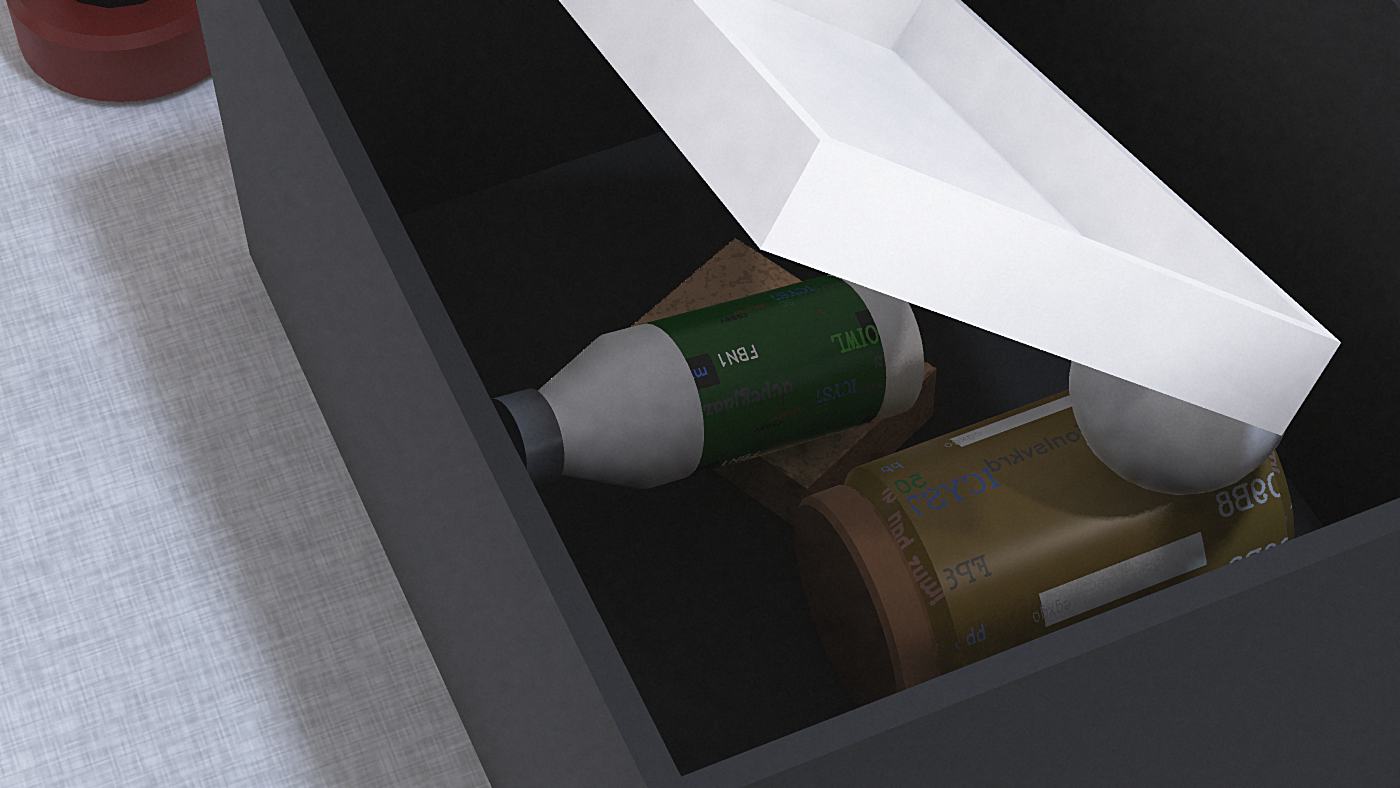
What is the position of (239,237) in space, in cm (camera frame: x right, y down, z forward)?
(-17.1, -5.8, 103.6)

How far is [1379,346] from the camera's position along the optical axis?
33.98 inches

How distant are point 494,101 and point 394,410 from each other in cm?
23.0

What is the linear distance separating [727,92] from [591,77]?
33.6cm

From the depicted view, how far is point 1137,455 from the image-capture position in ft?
2.66

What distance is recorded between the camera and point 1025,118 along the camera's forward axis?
2.877 ft

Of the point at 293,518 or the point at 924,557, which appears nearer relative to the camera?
the point at 924,557

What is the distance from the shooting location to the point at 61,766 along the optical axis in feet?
2.94

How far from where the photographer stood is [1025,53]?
3.433 feet

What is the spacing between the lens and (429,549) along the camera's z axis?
840mm

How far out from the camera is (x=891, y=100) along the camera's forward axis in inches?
34.41

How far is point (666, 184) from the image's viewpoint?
104.5 centimetres

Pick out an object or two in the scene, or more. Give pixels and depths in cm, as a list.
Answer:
- bottle (720, 385): 87.1 cm

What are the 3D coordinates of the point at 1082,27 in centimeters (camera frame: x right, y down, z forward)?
(13.6, -13.0, 99.1)

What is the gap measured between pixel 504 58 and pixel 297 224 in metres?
0.15

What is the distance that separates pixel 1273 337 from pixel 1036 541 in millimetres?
133

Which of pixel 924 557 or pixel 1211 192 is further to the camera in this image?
pixel 1211 192

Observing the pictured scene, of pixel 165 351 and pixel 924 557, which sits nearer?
pixel 924 557
